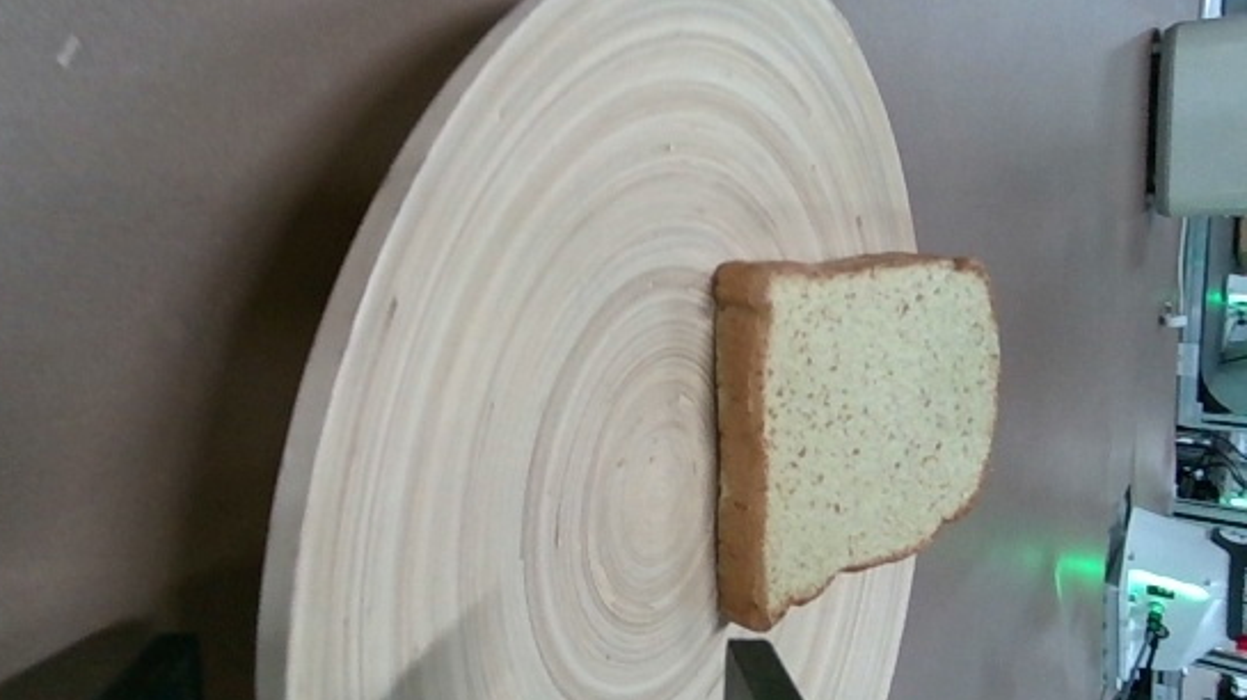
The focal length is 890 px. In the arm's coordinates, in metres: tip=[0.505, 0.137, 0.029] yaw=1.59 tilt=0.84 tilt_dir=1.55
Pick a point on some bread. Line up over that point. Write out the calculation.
Bread: pixel (859, 362)
Going straight down, the gripper lands at: (420, 635)
Offset right in the picture ≈ 0.181 m
Offset up in the picture ≈ 0.031 m
Picture right, in the arm's axes = (cos(yaw), sin(yaw)) = (cos(1.59), sin(1.59)) = (-0.019, 1.000)
Picture up, in the arm's axes = (-sin(yaw), cos(yaw)) = (-1.000, -0.019)
Move = offset right · picture right + offset up · picture up = 0.181 · (-0.019, 1.000) + 0.031 · (-1.000, -0.019) = (-0.034, 0.180) m
Target = tip + move = (0.505, 0.137) + (-0.034, 0.180) = (0.471, 0.317) m
Length of the move = √((-0.034)² + 0.180²) = 0.183 m
Lined up before the move (within 0.02 m)? 0.183 ≥ 0.02, so no
